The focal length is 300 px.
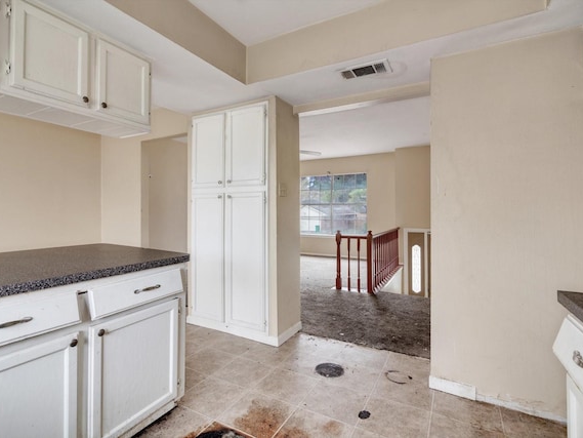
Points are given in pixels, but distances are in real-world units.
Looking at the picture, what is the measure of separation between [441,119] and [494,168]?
47 centimetres

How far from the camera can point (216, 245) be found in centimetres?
305

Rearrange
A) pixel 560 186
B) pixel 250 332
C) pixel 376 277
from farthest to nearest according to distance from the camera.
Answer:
1. pixel 376 277
2. pixel 250 332
3. pixel 560 186

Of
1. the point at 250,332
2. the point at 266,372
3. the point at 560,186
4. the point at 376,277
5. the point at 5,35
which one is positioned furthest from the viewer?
the point at 376,277

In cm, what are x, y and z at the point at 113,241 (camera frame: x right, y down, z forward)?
(-248, 31, 409)

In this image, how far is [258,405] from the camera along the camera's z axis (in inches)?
75.0

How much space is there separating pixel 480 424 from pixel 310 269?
465cm

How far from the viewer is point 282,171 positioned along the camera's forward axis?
287 centimetres

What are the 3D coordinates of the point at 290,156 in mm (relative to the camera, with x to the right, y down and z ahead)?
(-15, -623, 3003)

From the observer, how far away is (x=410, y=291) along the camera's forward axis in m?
6.09

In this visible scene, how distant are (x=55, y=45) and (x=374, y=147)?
5649mm

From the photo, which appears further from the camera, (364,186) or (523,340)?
(364,186)

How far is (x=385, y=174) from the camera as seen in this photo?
719 centimetres

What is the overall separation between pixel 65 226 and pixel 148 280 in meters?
3.11

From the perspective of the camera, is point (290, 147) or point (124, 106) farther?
point (290, 147)

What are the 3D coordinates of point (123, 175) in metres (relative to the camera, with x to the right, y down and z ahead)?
(-2.25, -0.57, 3.94)

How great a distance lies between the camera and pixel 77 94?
1645 millimetres

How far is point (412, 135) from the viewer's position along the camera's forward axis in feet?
16.9

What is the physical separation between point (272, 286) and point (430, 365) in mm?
1395

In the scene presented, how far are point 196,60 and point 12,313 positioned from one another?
183 centimetres

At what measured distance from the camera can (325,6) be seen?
2.05m

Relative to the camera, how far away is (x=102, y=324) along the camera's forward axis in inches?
54.4

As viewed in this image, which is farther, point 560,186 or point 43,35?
point 560,186
